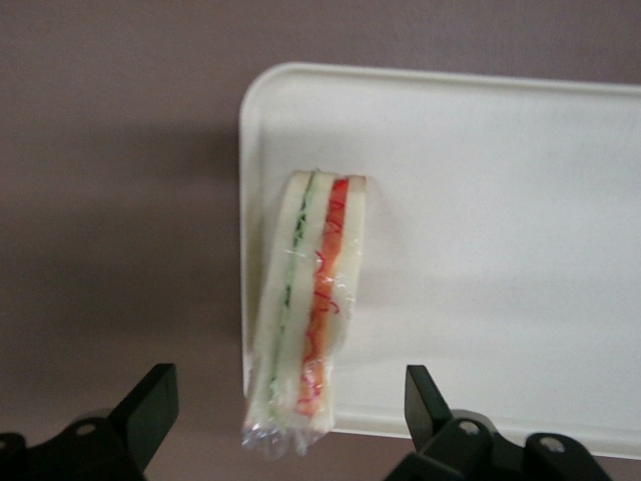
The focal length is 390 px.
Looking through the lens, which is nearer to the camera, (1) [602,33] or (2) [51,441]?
(2) [51,441]

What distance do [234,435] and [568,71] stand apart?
362 millimetres

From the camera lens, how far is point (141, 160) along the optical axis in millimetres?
255

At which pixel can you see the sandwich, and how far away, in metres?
(304,319), 0.200 metres

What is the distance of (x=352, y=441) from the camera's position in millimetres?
332

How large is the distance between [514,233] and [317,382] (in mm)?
162

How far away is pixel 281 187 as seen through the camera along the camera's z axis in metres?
0.253

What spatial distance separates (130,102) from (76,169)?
2.45 inches

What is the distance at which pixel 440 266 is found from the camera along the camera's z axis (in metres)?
0.268

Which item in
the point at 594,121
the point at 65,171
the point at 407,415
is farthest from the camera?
the point at 65,171

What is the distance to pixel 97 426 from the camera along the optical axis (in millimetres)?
106

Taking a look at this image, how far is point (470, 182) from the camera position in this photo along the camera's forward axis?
24.7 cm

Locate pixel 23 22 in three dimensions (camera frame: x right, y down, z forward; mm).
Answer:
(-177, -132, 230)

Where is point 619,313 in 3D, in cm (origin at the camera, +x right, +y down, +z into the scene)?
(21.0, 4.8, 27.3)

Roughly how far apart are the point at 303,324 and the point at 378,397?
0.484 feet

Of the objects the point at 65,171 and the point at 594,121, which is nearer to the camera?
the point at 594,121

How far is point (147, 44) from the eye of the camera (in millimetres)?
230

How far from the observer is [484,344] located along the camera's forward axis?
0.288 metres
